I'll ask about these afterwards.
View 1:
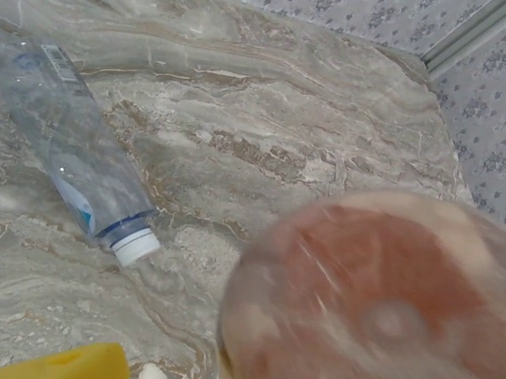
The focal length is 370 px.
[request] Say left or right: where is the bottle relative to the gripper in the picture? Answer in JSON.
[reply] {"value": "left"}
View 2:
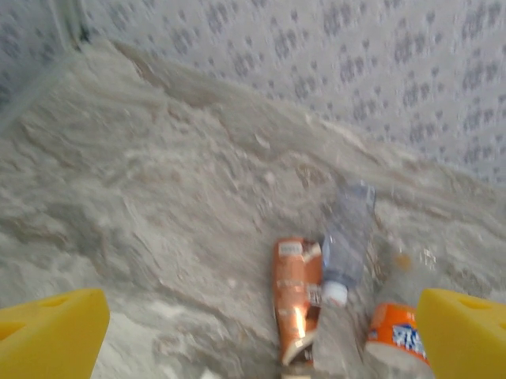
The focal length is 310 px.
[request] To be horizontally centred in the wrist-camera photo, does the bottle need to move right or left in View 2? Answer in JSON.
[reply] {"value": "left"}
